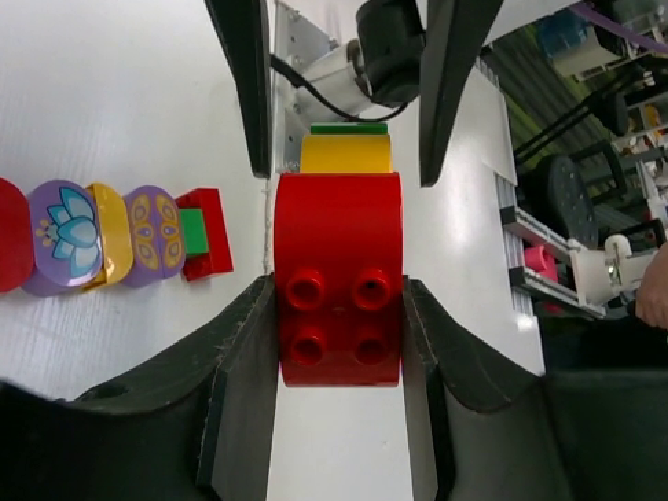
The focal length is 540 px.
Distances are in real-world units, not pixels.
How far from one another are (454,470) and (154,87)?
16.48 inches

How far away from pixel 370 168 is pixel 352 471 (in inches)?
14.65

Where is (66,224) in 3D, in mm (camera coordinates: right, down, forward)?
(-152, -15, 315)

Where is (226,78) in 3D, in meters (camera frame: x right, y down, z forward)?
(-0.096, -0.154, 0.480)

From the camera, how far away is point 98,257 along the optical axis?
1.064ft

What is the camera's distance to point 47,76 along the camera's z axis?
35.6 centimetres

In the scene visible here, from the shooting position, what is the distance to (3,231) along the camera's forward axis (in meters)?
0.289

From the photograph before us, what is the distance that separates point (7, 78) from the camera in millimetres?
337

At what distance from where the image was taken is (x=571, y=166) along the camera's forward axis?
149.8cm

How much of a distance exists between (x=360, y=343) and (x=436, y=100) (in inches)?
3.47

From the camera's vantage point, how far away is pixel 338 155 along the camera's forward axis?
0.615 ft

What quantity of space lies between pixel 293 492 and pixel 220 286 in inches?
6.68

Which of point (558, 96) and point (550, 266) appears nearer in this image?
point (550, 266)

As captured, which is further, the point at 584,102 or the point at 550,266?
the point at 584,102

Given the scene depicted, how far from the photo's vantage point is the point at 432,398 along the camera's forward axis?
7.6 cm

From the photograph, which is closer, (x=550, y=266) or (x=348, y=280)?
(x=348, y=280)

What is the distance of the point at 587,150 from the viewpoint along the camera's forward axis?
5.072 ft

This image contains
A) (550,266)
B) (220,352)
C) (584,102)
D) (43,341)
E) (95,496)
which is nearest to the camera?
(95,496)

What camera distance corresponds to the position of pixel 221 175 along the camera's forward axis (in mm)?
452

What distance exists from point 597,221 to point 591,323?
61.3cm

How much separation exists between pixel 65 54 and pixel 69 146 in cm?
6.7

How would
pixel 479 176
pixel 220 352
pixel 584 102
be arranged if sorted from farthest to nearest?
pixel 584 102 → pixel 479 176 → pixel 220 352

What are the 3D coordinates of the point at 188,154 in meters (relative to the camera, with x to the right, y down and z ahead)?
(-0.114, -0.077, 0.430)
